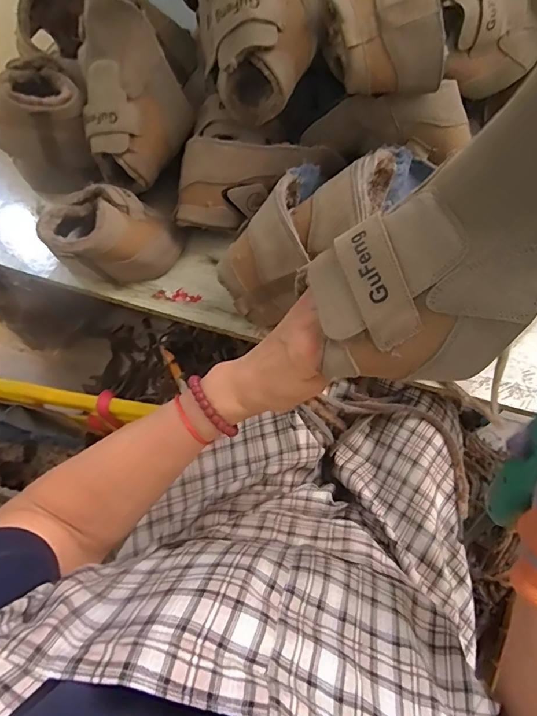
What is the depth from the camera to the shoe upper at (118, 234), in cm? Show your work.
Opposite edges: (36, 233), (178, 234)
True size across the line of sight ≈ 18.7 cm
Size in pixels = √((178 − 36)² + (234 − 233)²) = 142 px
Focal length ≈ 430 px
Distance = focal length × true size ÷ size in pixels = 430 × 18.7 ÷ 142 = 56.6 cm
